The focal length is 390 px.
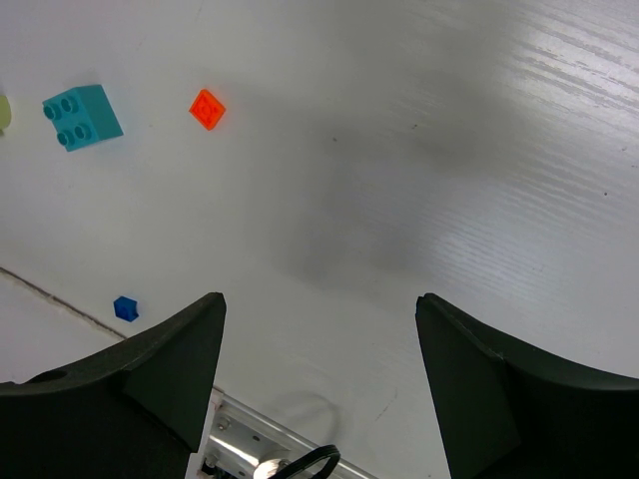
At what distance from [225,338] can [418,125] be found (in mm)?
209

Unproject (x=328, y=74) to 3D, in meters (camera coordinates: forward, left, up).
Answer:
(0.190, -0.001, 0.083)

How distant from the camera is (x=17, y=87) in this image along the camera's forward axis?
26.0cm

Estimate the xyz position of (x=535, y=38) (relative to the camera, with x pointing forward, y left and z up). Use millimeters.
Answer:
(157, -85, 84)

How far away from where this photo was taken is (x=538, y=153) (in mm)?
175

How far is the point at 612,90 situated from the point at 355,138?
10.9 centimetres

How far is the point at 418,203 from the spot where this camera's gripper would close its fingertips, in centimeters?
8.5

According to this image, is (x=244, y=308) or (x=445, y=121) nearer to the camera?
(x=445, y=121)

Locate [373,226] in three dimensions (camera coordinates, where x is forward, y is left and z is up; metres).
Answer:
(0.217, -0.026, 0.010)

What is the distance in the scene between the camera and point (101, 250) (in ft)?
0.99

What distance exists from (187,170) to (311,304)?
0.12 m

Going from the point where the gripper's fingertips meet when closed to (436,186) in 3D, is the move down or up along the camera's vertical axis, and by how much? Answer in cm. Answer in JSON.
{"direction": "up", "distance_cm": 5.1}

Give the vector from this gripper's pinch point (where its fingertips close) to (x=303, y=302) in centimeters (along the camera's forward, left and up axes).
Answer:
(10.8, 1.3, -1.7)

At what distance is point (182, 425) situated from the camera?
10.5 centimetres

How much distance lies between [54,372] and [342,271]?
171mm

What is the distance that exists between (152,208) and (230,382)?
0.501 ft

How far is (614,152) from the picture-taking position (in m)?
0.17

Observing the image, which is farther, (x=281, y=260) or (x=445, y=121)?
(x=281, y=260)

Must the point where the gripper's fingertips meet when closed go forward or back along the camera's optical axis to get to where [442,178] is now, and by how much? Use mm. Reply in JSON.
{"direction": "forward", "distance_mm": 45}

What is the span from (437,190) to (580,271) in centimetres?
8.0

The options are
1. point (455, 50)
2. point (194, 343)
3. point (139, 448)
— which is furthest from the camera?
point (455, 50)

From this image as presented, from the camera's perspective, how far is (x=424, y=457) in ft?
0.93

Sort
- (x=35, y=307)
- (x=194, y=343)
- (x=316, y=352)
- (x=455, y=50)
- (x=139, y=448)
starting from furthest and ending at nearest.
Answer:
1. (x=35, y=307)
2. (x=316, y=352)
3. (x=455, y=50)
4. (x=194, y=343)
5. (x=139, y=448)

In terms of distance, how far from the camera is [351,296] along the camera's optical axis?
242 millimetres

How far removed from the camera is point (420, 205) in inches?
7.99

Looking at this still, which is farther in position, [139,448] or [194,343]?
[194,343]

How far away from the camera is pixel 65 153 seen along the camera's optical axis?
0.888 ft
